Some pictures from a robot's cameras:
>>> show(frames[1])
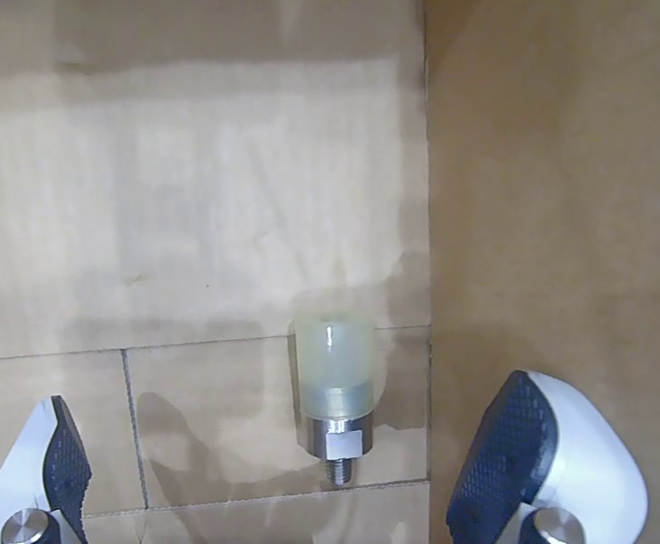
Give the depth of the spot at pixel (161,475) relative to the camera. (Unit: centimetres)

Around 15.7 cm.

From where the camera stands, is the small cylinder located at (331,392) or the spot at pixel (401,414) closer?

The small cylinder located at (331,392), it seems.

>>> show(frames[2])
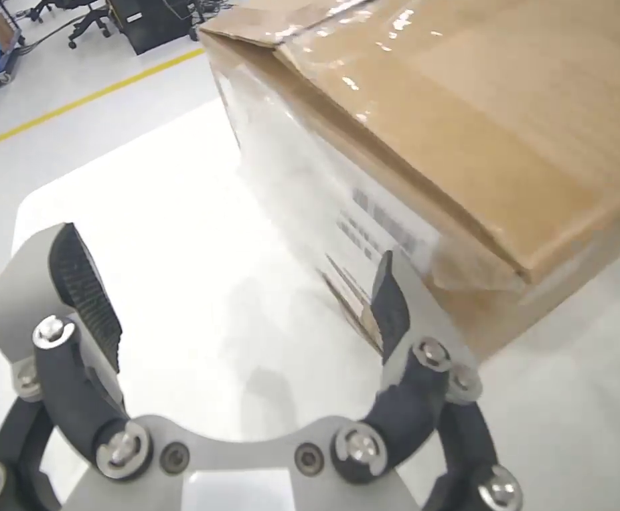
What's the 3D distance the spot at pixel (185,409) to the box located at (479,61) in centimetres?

Roughly 25.5 cm.

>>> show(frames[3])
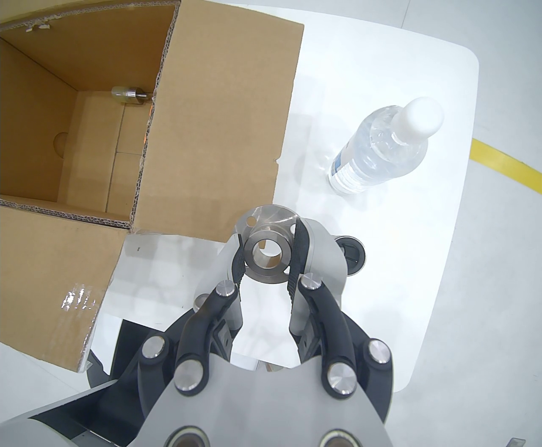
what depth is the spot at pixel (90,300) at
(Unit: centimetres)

I'd estimate 16.0 cm.

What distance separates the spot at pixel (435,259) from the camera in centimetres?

Somewhere near 31.4 cm.

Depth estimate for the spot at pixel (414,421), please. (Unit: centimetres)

I'd estimate 84.5 cm.

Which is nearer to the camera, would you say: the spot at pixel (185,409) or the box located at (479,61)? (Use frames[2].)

The box located at (479,61) is in front.

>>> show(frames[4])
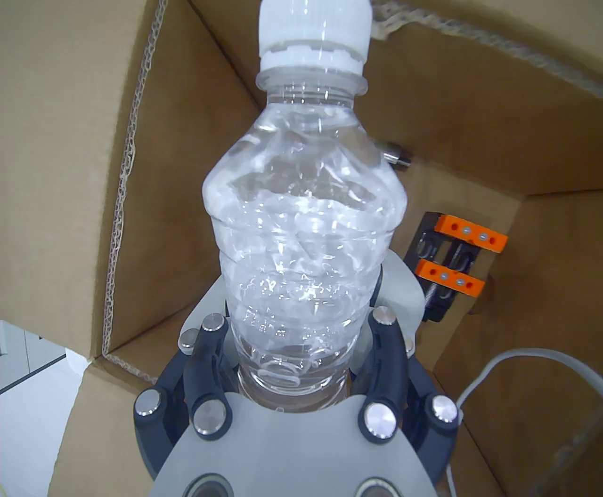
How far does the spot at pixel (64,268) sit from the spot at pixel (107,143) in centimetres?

Estimated: 19.6 cm.

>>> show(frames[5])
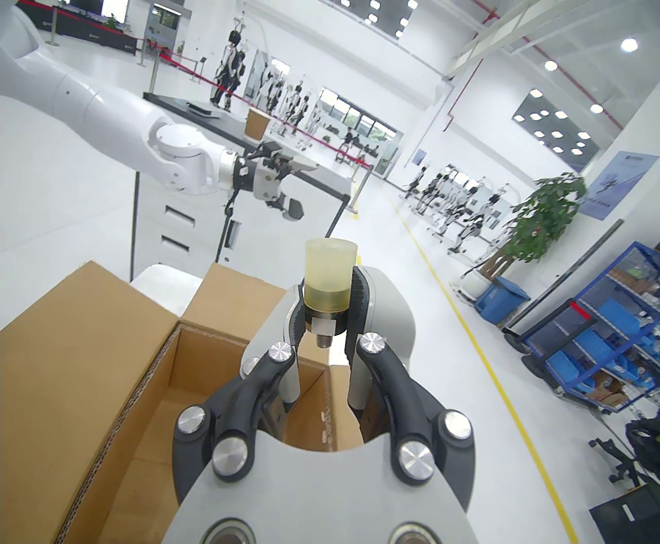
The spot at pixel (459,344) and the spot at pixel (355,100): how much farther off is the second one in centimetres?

Roughly 282.5 cm farther from the camera.

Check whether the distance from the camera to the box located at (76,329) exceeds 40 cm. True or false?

false

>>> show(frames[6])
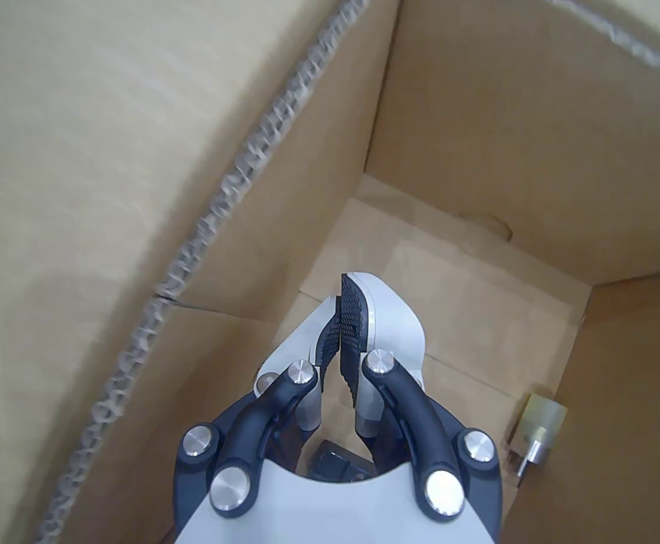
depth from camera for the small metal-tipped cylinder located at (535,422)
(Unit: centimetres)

Roughly 19.0 cm.

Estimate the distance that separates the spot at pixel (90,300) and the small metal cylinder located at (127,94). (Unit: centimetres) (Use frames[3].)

Straight line: 34.4 cm.

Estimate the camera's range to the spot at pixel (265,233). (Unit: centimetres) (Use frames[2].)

30.4 cm or so.

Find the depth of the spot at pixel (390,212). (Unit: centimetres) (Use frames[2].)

The spot at pixel (390,212) sits about 11.9 cm away.

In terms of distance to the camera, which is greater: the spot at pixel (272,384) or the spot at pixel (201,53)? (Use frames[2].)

The spot at pixel (201,53) is deeper.

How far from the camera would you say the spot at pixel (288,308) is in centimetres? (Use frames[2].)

About 26.0 cm from the camera.

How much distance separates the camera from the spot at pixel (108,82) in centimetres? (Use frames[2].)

Roughly 190.3 cm from the viewpoint.

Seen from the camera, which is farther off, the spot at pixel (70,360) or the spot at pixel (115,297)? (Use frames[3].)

The spot at pixel (115,297) lies farther out.

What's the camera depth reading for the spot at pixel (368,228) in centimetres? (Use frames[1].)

It's about 17.6 cm away.

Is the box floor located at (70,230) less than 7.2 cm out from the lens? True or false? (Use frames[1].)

false

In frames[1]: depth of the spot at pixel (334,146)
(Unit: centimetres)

17.2 cm.

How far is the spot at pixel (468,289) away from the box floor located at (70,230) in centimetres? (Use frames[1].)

Roughly 13.9 cm.

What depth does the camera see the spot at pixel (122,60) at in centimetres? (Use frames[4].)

That's 27.1 cm.

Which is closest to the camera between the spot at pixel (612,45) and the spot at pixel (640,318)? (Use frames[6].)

The spot at pixel (612,45) is in front.

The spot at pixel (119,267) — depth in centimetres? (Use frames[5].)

Close to 128.7 cm.

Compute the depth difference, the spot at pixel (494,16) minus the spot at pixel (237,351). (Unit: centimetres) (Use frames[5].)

Close to 326.2 cm.

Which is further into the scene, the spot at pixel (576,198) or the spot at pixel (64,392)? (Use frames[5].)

The spot at pixel (576,198) is further.

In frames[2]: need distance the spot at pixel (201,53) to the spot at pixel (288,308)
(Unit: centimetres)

About 225.3 cm apart.

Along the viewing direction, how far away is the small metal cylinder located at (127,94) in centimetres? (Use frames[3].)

Approximately 33.1 cm.

